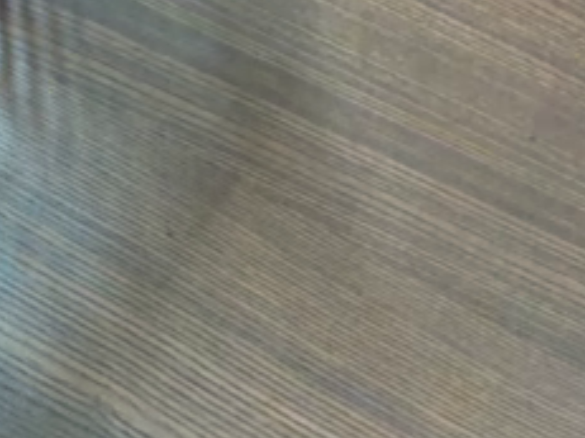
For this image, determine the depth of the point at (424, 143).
31.9 centimeters
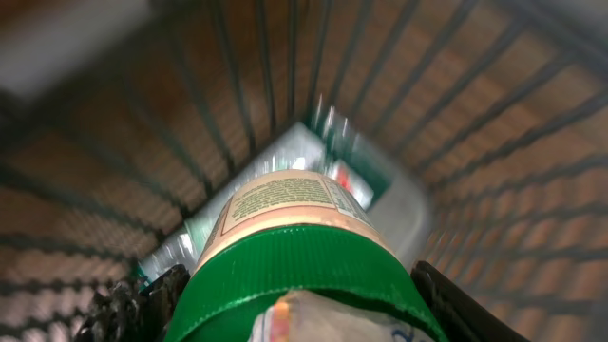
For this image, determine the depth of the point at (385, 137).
35.4 centimeters
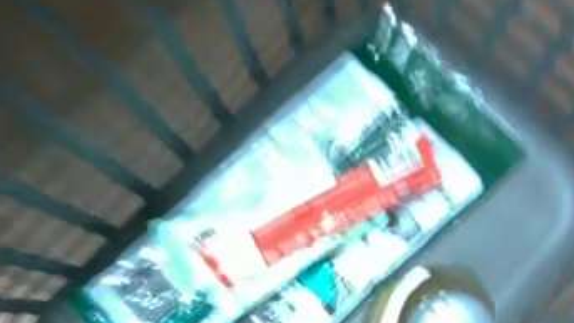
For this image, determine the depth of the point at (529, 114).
34.9 centimeters
